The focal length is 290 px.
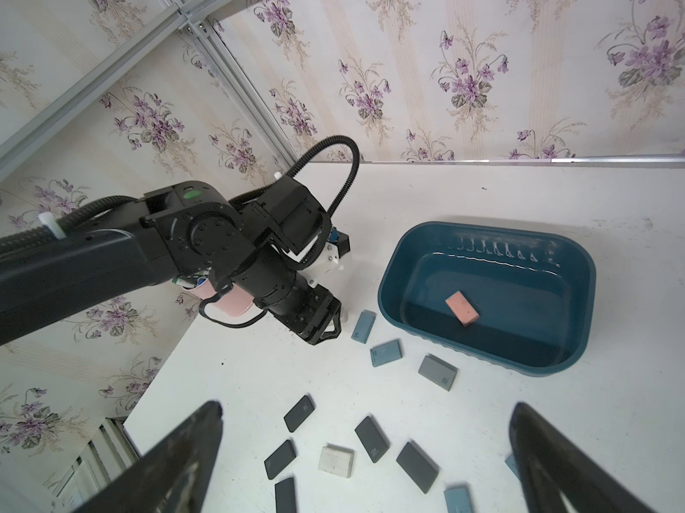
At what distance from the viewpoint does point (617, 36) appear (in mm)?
346

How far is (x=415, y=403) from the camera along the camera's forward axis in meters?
0.376

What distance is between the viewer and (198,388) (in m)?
0.570

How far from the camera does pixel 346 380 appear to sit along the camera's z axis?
43.9 cm

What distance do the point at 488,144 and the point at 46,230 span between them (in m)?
0.616

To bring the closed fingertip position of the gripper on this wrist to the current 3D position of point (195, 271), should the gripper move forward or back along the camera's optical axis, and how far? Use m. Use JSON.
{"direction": "forward", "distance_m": 0.171}

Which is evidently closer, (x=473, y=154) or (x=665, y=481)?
(x=665, y=481)

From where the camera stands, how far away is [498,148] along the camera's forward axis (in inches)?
21.02

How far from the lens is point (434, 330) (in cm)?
40.8

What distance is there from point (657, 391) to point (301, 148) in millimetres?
822

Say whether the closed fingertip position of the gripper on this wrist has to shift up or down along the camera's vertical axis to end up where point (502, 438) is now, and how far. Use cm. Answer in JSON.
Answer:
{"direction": "down", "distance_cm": 14.2}

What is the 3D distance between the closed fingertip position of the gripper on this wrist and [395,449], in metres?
0.325

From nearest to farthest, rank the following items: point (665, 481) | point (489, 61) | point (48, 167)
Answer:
point (665, 481), point (489, 61), point (48, 167)

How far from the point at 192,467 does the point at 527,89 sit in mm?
577

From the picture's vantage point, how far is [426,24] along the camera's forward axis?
0.446 m

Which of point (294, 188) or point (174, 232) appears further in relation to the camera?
point (294, 188)

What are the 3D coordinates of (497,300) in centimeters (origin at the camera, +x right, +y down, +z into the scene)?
(21.7, 5.7, 39.0)

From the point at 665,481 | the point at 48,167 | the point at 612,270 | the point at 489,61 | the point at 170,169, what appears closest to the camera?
the point at 665,481

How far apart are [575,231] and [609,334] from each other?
14.3cm

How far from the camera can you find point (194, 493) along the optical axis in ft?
0.281

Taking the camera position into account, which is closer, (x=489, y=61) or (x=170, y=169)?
(x=489, y=61)

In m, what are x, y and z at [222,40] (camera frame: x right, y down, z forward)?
(-0.267, -0.454, 0.664)

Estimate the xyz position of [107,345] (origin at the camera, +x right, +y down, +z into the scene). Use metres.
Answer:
(-0.488, 0.174, 0.635)

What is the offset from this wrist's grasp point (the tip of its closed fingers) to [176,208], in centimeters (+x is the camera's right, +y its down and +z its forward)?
(-14.3, -8.7, 15.2)

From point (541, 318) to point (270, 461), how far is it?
41.5 cm

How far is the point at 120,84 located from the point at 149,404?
58.9cm

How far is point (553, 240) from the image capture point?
338 mm
